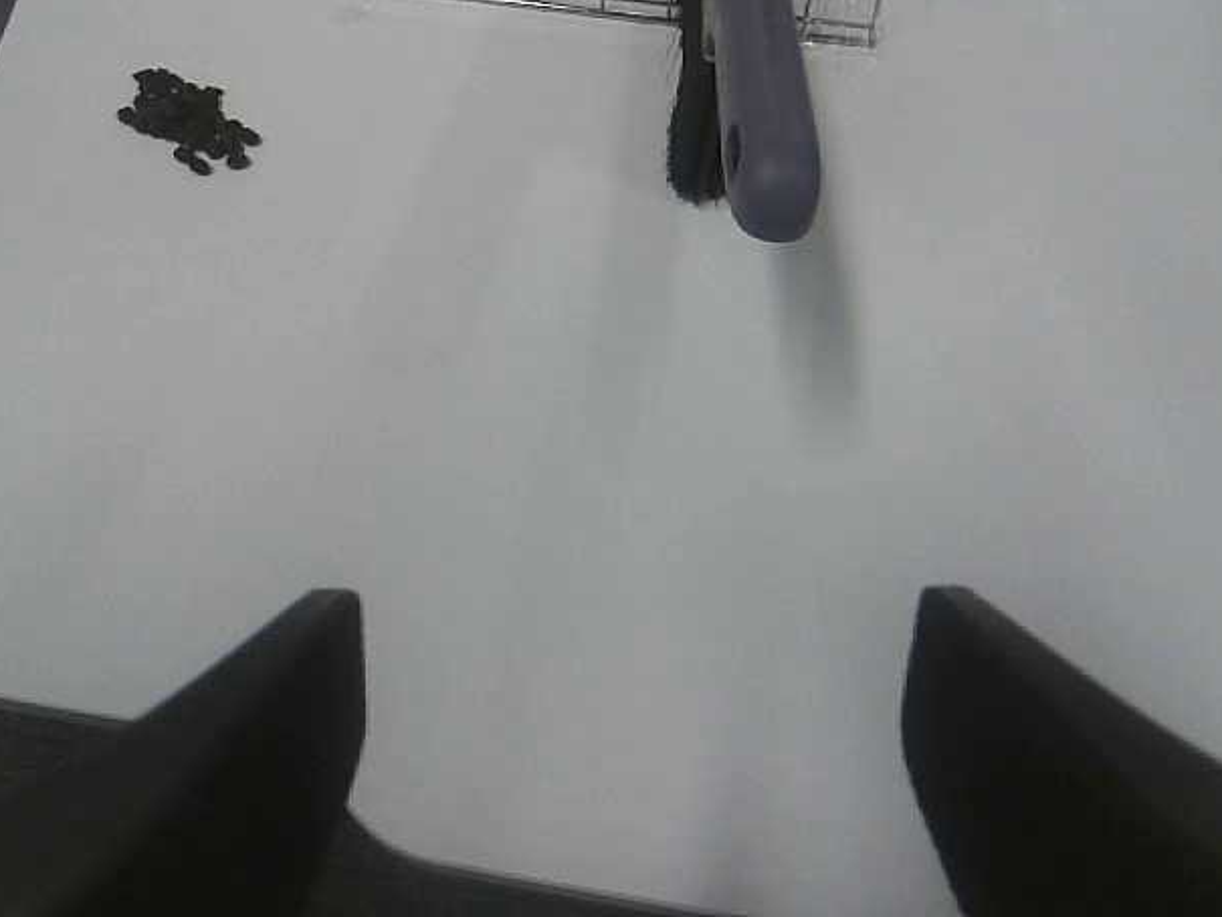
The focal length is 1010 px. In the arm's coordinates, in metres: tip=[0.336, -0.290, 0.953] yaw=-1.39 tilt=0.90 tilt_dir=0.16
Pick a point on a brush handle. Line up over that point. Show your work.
Brush handle: pixel (768, 87)
Going straight down, the gripper lands at: (598, 870)
Error right in the image ~ 0.047 m
Error up in the image ~ 0.204 m
Image right, in the arm's axes = (cos(yaw), sin(yaw)) = (cos(-1.39), sin(-1.39)) = (0.180, -0.984)
Image up, in the arm's axes = (-sin(yaw), cos(yaw)) = (0.984, 0.180)
Move = error right * image right + error up * image up = 0.047 * (0.180, -0.984) + 0.204 * (0.984, 0.180) = (0.209, -0.010) m
New position = tip + move = (0.336, -0.290) + (0.209, -0.010) = (0.545, -0.300) m
Length of the move = sqrt(0.209**2 + (-0.010)**2) = 0.209 m
Lined up already (within 0.02 m)? 0.209 >= 0.02, so no
